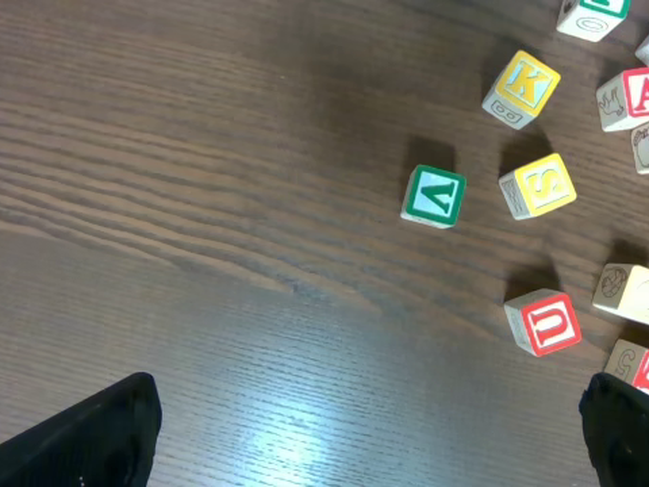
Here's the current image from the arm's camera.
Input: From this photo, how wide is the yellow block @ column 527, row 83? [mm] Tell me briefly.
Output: 30 millimetres
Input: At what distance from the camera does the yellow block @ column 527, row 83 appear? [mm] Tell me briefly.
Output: About 259 millimetres.
